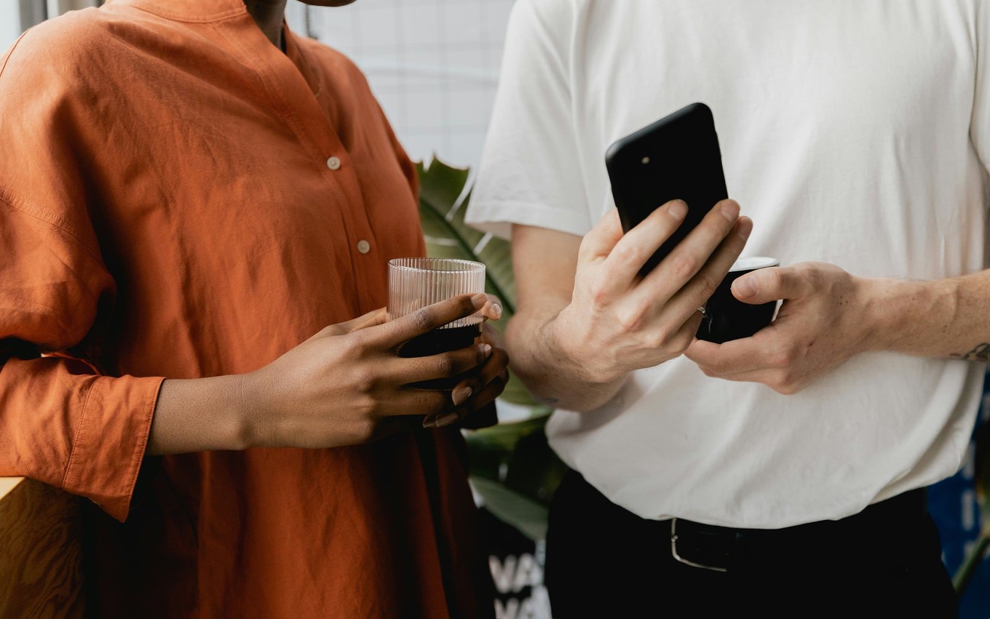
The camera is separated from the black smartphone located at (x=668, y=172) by 25.6 inches.
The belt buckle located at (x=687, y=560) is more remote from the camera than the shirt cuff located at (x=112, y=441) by 8.8 inches.
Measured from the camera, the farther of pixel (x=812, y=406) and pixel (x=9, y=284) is pixel (x=812, y=406).
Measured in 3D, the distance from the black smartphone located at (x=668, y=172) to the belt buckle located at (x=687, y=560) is 15.6 inches.
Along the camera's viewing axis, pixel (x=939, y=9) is 33.2 inches out.
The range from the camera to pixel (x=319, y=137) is 31.9 inches.
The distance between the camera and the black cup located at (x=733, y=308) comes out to 29.0 inches.
